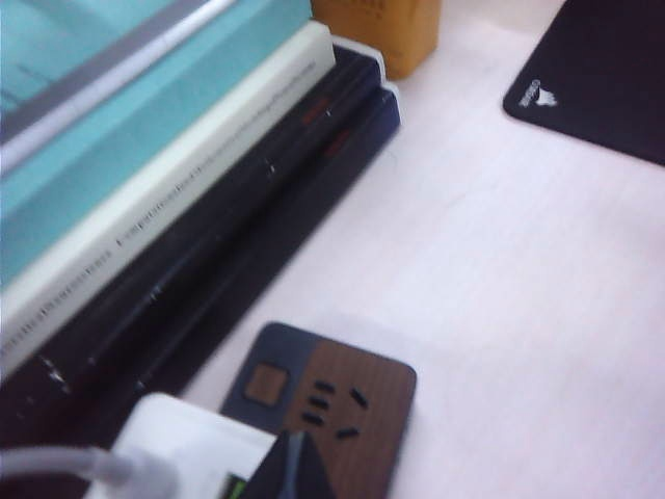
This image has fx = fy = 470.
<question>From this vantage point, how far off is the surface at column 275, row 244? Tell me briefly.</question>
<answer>Looks like 9.5 inches.</answer>
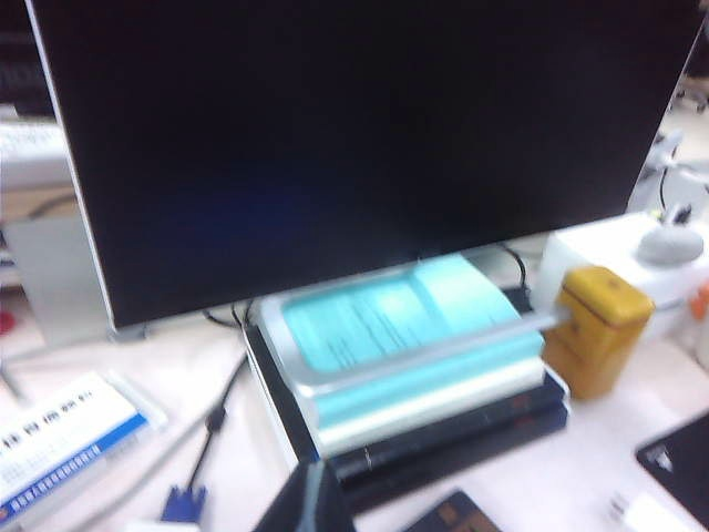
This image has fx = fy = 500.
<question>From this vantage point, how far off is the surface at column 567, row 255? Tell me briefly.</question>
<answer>Looks like 24.6 inches.</answer>
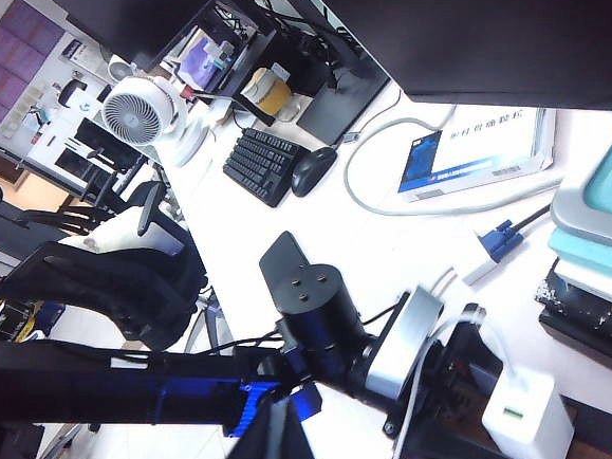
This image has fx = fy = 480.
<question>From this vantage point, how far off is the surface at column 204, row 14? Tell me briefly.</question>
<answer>Looks like 50.4 inches.</answer>
